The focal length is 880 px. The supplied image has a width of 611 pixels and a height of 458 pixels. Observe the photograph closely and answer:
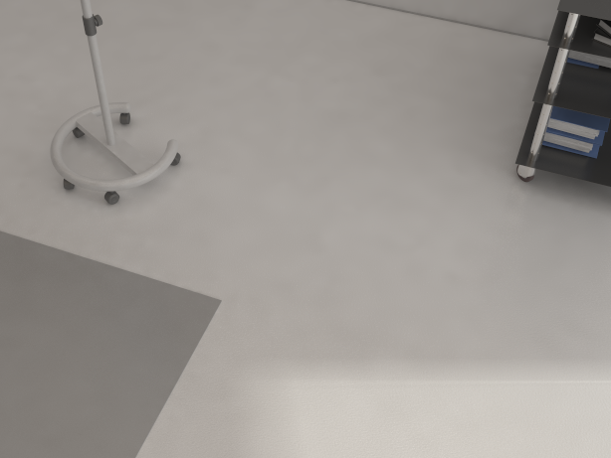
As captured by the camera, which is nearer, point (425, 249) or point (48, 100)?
point (425, 249)

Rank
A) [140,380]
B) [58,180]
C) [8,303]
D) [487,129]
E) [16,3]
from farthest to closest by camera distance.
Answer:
[16,3] → [487,129] → [58,180] → [8,303] → [140,380]

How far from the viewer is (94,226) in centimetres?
354

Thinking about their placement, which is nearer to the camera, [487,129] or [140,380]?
[140,380]

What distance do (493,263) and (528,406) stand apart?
0.64 metres

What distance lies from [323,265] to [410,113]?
1.01m

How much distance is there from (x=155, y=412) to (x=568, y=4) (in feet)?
6.59

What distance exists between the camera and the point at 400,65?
4.31 metres

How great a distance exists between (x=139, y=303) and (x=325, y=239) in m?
0.78

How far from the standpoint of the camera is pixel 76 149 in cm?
385

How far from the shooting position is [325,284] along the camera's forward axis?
3.36 meters

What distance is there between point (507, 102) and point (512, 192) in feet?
1.94

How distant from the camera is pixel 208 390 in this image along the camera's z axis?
3024 millimetres

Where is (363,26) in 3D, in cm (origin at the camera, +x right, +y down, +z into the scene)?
(29, -103, 453)

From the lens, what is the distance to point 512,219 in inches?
143

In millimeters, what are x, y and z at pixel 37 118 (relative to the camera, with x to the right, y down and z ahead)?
(-1229, -507, 3991)

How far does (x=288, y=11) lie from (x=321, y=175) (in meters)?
1.25

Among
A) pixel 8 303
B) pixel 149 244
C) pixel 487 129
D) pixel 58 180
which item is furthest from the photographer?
pixel 487 129

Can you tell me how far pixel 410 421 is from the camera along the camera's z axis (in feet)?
9.74

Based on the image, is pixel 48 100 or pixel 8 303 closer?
pixel 8 303

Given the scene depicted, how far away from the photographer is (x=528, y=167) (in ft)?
12.1

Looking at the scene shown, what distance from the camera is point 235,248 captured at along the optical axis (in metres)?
3.48

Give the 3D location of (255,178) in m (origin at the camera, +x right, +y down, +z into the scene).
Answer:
(-0.21, -0.22, 3.75)
